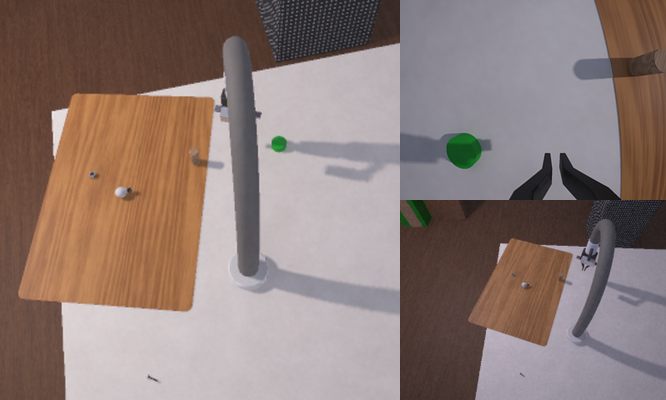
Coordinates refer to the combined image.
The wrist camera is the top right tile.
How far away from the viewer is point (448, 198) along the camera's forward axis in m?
0.19

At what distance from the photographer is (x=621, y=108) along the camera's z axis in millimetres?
165

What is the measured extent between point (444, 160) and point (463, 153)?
48 millimetres

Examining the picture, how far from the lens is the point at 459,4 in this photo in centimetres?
17.4

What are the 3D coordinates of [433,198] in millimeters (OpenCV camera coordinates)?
(-151, 147, 195)

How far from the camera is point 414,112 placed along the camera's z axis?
18.8 cm

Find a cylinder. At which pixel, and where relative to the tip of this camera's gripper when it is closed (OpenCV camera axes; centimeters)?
[650, 63], offset (8.4, -7.5, 0.1)

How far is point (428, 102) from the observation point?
185mm

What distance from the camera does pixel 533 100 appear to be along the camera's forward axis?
0.17m

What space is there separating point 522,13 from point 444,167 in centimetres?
21.0

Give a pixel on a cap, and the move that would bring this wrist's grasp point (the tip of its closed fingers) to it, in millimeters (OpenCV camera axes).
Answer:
[463, 150], offset (-90, 10, 49)

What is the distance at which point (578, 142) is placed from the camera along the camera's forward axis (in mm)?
172

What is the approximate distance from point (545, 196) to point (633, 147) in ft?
0.39

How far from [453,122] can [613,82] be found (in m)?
0.18

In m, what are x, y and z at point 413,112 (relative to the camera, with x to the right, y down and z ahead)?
(-0.160, 0.017, 0.188)

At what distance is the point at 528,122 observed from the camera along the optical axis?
6.90 inches
